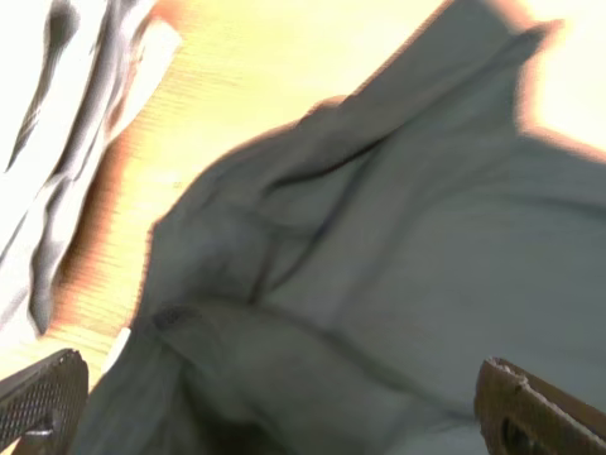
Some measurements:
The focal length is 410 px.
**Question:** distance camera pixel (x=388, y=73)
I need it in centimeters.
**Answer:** Its depth is about 31.2 cm.

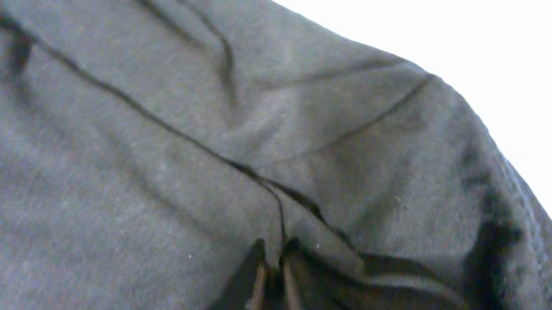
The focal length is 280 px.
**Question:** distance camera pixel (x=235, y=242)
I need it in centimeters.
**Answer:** Its depth is about 9.0 cm.

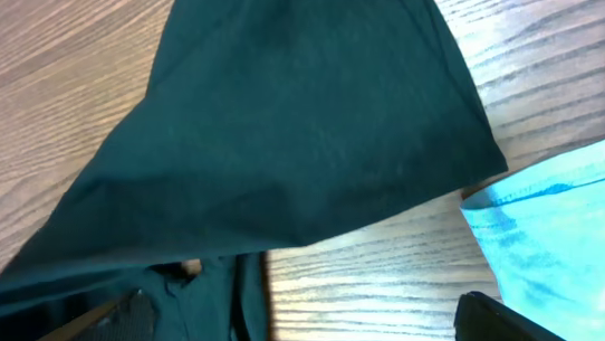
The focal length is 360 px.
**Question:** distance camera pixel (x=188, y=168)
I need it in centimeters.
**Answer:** Its depth is about 25.7 cm.

